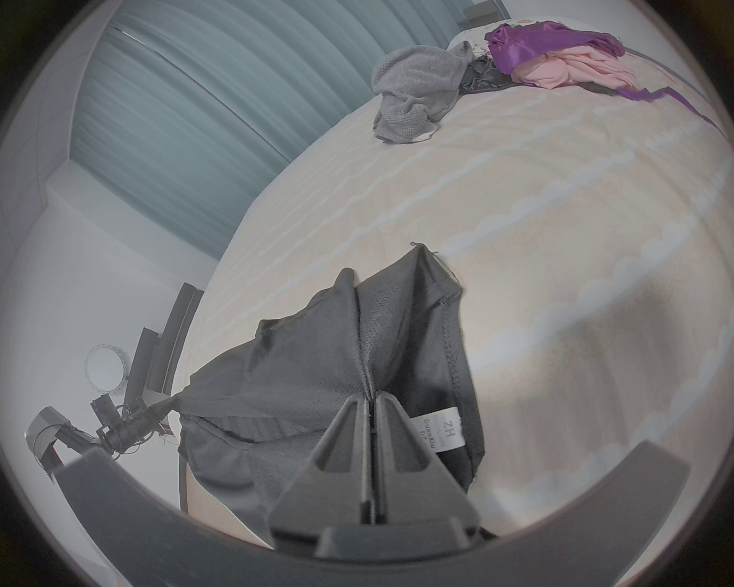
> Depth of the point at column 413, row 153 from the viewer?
22.3 centimeters
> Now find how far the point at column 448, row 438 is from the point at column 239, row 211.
215.3 centimeters
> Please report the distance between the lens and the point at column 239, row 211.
161.0 centimeters
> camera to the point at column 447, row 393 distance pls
9.2 centimeters
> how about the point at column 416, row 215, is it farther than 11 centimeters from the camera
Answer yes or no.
yes
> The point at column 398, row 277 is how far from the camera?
12.0 centimeters
